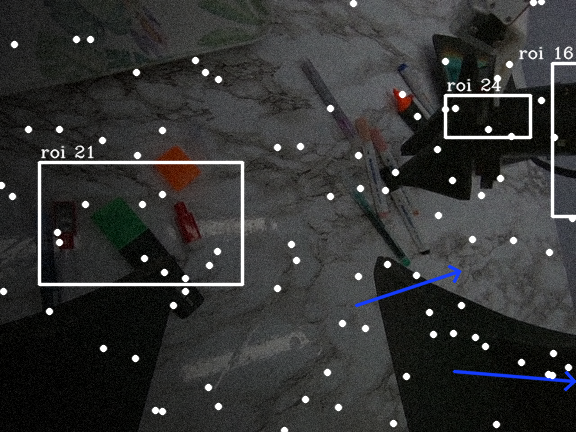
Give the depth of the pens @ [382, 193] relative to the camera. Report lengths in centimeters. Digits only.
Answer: 41.7
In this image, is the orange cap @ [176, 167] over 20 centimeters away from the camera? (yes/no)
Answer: yes
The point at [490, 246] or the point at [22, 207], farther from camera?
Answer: point at [490, 246]
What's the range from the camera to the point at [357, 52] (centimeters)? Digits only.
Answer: 44.8
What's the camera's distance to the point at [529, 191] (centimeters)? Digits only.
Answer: 63.6
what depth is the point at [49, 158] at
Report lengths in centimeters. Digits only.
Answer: 25.3
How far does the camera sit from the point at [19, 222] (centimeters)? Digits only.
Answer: 23.7
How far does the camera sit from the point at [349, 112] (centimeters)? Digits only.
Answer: 42.3
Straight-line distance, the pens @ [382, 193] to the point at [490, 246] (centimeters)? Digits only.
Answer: 24.3
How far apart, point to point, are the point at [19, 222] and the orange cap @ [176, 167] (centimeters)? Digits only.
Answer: 11.4
